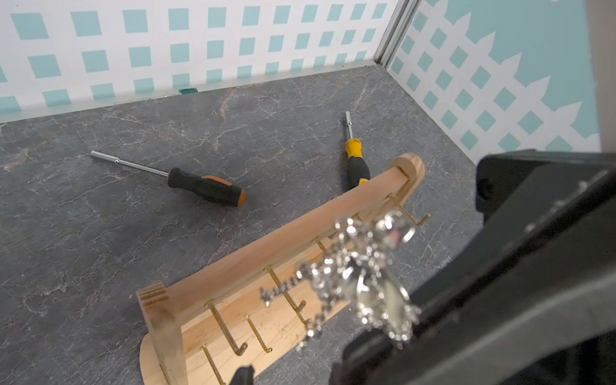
Would you say the black-and-orange-handled nut driver @ x=206, y=187 is behind the jewelry display stand @ x=273, y=244, depth-wise, from the camera's view? (yes/no)
=> yes
is point x=93, y=241 nearer to camera compared to the black-and-yellow-handled nut driver @ x=355, y=163
(yes/no)
=> yes
Compute the depth of point x=456, y=83 in camera coordinates. (Unit: centimetres)
=> The distance from the camera to point x=456, y=83 is 70.3 centimetres.
